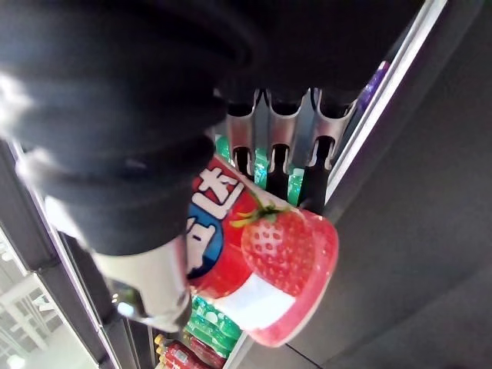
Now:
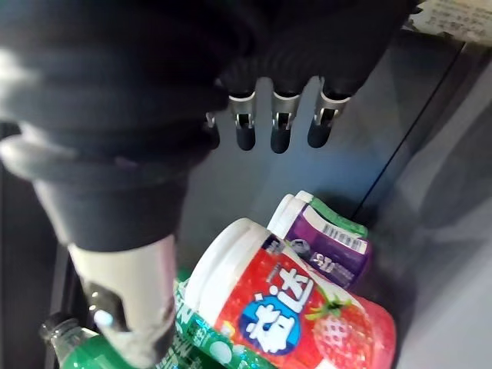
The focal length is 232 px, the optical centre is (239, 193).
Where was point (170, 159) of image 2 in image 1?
on the gripper
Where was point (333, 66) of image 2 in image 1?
on the gripper
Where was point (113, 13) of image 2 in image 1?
on the gripper
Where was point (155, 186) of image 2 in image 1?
on the gripper
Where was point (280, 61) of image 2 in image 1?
on the gripper
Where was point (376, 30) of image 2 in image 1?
on the gripper
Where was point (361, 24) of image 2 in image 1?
on the gripper
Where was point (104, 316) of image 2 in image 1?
on the gripper
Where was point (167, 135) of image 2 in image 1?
on the gripper
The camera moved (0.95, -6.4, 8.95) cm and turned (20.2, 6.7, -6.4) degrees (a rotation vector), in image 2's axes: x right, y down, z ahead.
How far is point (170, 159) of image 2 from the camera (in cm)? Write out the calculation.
In image 1: it moves with the camera, so can't triangulate
Estimated depth ≈ 5.5 cm
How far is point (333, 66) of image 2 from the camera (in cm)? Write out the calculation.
In image 1: it moves with the camera, so can't triangulate
Estimated depth ≈ 7.5 cm
